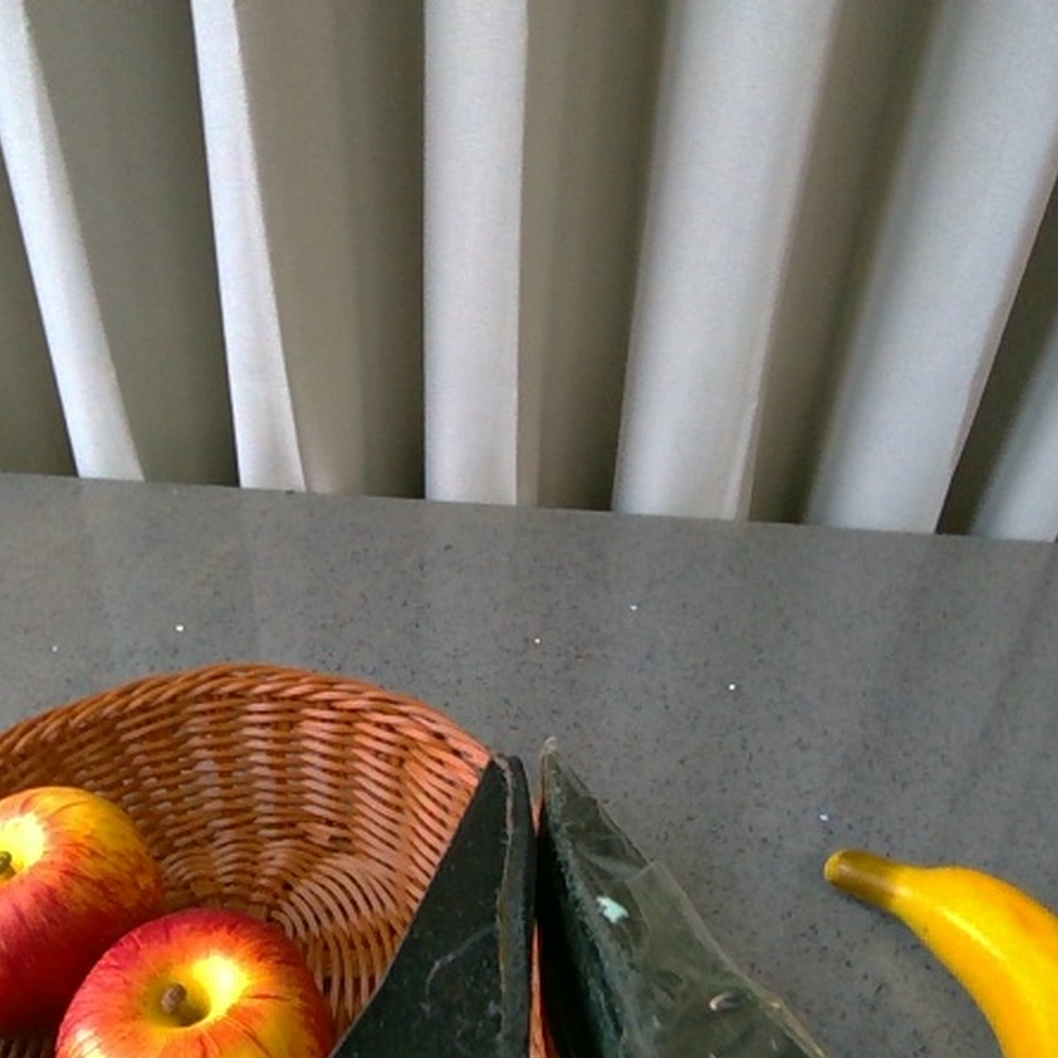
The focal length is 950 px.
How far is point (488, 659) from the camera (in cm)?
50.3
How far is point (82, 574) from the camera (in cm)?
57.3
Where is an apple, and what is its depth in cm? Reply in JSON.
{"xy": [196, 1033], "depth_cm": 23.4}
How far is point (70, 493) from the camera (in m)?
0.661
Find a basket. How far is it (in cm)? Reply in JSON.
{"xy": [298, 797], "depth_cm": 37.6}
